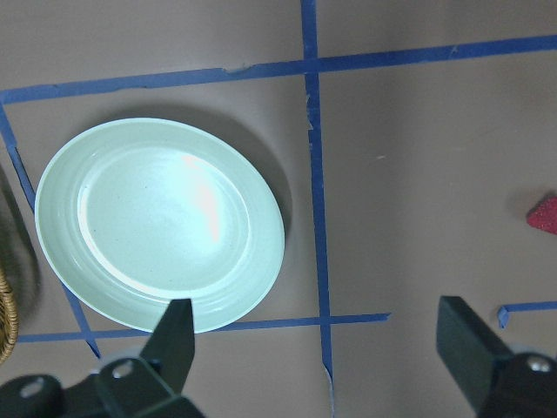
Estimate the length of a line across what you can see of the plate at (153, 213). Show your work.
Real size ≈ 19.4 cm
Edge pixels: (35, 220), (283, 229)
Apparent size = √((283 − 35)² + (229 − 220)²) = 248 px
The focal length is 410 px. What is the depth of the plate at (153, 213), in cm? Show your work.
Distance = focal length × real size / apparent size = 410 × 19.4 / 248 = 32.1 cm
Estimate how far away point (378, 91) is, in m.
0.294
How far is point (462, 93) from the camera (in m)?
0.294
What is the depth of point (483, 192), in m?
0.329
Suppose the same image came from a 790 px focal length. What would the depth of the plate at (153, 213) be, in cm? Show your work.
Distance = focal length × real size / apparent size = 790 × 19.4 / 248 = 61.8 cm
